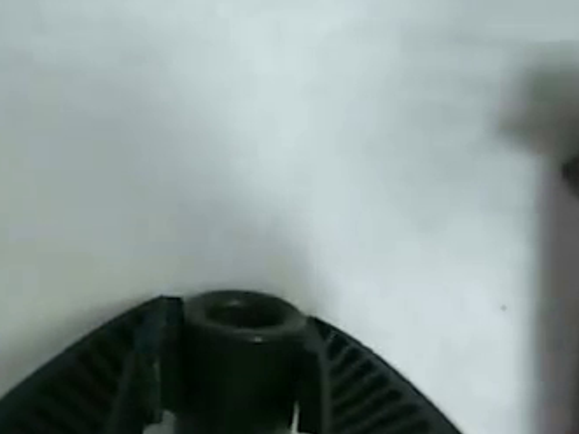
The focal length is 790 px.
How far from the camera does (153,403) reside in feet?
0.371

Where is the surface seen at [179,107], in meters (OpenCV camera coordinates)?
(-0.017, -0.017, 0.120)

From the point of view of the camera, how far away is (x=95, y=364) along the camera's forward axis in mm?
109

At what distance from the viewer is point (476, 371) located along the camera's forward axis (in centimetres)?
13.5

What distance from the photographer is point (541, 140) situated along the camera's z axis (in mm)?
122

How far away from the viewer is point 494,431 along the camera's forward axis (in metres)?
0.139

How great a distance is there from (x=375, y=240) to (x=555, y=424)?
0.046m

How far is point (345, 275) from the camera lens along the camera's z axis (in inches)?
5.10

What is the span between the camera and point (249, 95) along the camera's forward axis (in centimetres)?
12.0

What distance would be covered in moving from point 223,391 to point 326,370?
0.018 m

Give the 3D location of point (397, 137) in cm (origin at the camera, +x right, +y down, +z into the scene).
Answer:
(1.7, -1.2, 12.2)

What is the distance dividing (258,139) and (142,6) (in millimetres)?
26

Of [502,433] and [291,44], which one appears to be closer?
[291,44]

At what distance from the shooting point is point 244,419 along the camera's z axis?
4.83 inches

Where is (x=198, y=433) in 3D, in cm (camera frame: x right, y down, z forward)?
(-1.5, 3.5, 12.6)

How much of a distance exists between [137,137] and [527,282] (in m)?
0.067

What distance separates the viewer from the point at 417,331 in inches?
5.22

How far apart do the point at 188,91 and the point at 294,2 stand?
2.1cm

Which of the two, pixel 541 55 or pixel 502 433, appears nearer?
pixel 541 55
